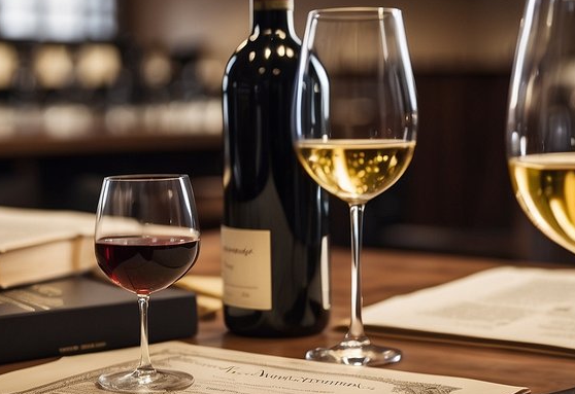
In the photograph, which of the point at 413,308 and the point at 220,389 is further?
the point at 413,308

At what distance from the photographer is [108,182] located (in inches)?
32.3

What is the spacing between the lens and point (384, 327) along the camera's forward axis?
996 mm

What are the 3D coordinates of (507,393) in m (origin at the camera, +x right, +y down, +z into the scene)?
(0.16, 0.14, 0.76)

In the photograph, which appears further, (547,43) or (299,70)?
(299,70)

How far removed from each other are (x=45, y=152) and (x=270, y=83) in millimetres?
3592

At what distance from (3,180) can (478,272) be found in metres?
1.53

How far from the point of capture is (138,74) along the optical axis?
24.0 ft

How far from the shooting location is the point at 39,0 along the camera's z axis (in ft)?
39.2

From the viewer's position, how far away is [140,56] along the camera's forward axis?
867 cm

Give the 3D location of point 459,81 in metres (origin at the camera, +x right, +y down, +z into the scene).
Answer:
(1.07, -0.72, 6.58)

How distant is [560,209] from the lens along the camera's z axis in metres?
0.57

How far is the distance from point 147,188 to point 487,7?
26.3 ft

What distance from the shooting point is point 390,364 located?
871 mm

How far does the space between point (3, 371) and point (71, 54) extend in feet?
27.3

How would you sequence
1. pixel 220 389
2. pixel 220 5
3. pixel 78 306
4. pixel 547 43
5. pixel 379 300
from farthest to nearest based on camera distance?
pixel 220 5, pixel 379 300, pixel 78 306, pixel 220 389, pixel 547 43

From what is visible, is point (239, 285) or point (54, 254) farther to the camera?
point (54, 254)

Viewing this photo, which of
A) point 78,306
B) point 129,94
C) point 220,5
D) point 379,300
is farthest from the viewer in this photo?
point 220,5

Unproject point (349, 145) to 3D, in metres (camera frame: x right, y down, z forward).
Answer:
(0.05, -0.04, 0.87)

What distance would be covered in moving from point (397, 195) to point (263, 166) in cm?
482

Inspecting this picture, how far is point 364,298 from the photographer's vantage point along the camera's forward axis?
1182 millimetres

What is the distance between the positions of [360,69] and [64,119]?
19.2ft

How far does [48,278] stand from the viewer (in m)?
1.18
